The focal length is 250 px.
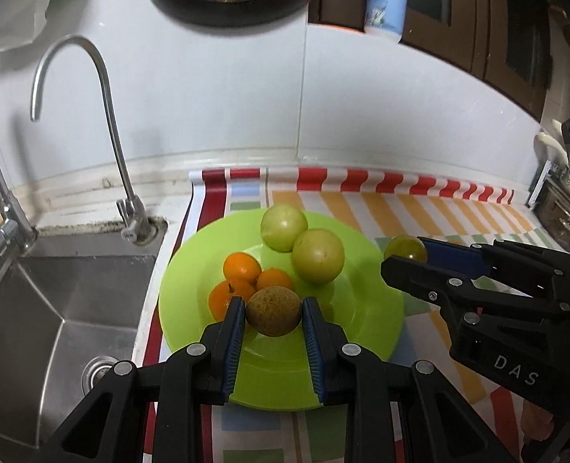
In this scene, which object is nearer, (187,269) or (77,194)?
(187,269)

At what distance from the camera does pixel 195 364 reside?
6.6cm

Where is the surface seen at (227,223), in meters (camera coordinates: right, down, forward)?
(-0.064, -0.010, 0.270)

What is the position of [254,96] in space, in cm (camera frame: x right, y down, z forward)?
(-3.9, -18.0, 29.0)

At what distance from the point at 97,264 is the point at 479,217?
64.1 centimetres

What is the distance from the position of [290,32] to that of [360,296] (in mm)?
319

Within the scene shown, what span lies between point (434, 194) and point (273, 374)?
420mm

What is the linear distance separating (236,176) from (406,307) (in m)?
0.271

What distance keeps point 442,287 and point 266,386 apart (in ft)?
0.418

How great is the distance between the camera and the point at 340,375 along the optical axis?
6.9cm

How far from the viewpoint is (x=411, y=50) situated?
25.4cm

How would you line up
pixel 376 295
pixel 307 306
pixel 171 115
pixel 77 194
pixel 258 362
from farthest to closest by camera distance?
pixel 77 194, pixel 171 115, pixel 376 295, pixel 258 362, pixel 307 306

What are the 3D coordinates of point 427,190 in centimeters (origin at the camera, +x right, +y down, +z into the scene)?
(26.3, -7.6, 39.7)

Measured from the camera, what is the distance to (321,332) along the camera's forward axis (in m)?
0.088

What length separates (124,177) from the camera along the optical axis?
237 millimetres

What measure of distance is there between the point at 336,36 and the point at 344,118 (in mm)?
123

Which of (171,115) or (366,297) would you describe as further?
(171,115)

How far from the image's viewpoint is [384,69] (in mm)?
276

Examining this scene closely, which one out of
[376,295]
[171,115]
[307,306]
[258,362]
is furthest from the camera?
[171,115]

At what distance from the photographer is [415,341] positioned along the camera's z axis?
7.41 inches

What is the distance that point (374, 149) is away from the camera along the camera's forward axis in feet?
1.189

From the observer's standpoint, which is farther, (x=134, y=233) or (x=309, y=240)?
(x=134, y=233)

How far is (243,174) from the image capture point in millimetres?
335
